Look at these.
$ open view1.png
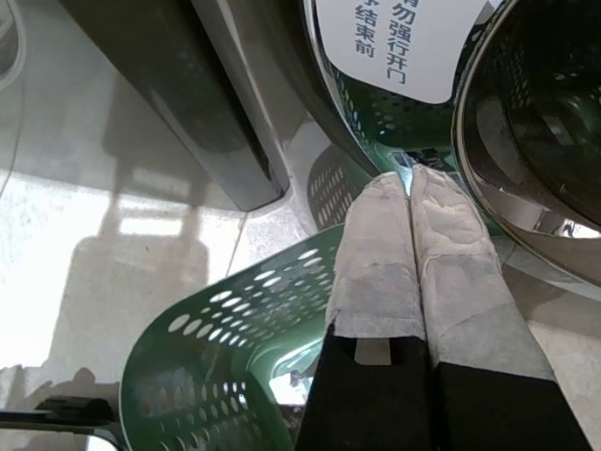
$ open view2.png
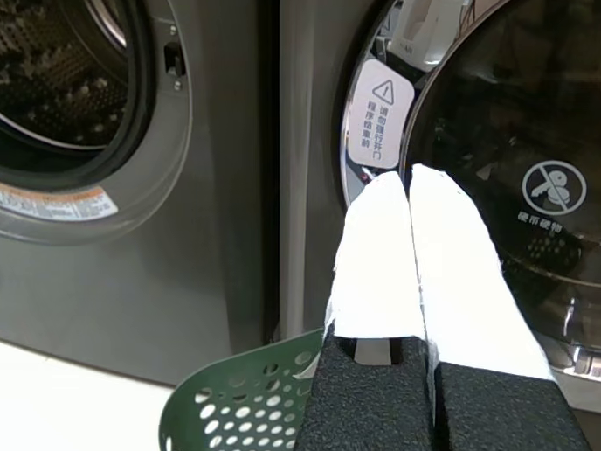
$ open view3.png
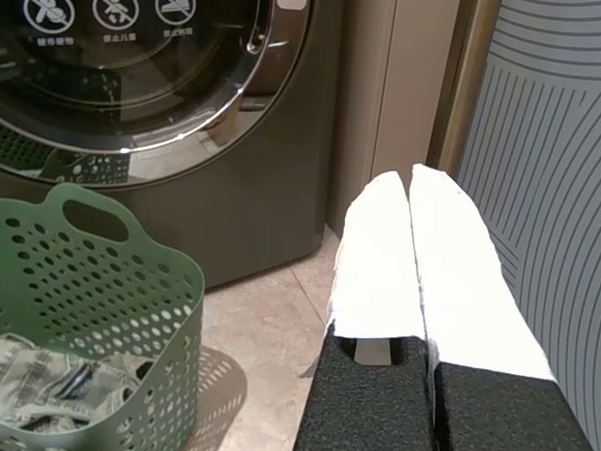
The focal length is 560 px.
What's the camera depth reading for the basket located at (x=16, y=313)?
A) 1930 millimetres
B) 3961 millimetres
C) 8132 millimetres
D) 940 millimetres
D
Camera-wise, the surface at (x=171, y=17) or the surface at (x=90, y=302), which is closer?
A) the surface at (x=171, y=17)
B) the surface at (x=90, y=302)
A
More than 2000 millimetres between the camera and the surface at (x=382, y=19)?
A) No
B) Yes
A
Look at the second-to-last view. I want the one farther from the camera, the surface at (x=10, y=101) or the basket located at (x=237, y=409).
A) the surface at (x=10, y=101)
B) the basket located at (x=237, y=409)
A
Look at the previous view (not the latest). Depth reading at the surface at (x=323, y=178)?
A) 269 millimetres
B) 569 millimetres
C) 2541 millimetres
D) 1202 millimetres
B
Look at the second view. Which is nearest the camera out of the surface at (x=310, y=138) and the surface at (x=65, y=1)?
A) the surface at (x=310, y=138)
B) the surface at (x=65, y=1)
A
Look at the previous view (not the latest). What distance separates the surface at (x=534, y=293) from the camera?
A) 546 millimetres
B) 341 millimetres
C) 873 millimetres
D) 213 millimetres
A
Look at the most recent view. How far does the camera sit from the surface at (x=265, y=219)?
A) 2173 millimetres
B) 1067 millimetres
B
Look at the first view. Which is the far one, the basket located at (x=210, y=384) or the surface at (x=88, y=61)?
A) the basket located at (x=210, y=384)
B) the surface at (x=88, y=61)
A
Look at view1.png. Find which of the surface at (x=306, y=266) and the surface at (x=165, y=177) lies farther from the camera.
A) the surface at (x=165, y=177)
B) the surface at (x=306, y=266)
A
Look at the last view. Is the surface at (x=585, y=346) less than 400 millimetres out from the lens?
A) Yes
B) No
B
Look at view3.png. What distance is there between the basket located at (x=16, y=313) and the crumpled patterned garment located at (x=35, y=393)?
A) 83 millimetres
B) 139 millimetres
B
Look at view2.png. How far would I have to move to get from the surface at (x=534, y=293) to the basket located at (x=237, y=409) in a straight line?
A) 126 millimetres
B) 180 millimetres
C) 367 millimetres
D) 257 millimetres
C
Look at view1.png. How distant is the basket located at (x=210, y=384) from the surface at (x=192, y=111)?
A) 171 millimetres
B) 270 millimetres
B
